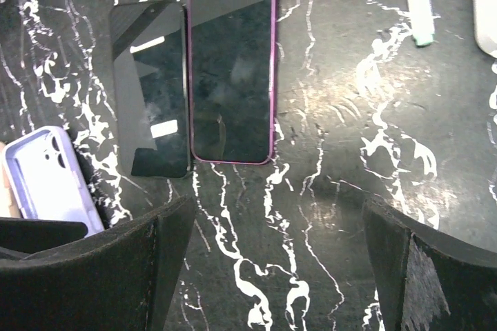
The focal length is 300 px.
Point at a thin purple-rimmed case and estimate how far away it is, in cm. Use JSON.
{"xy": [230, 79], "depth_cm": 23.7}
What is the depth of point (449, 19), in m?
0.207
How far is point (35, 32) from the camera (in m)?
0.277
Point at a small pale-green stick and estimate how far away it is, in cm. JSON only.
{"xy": [420, 21], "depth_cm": 20.6}
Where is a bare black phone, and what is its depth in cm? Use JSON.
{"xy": [154, 103], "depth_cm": 25.7}
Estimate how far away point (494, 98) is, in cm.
20.8
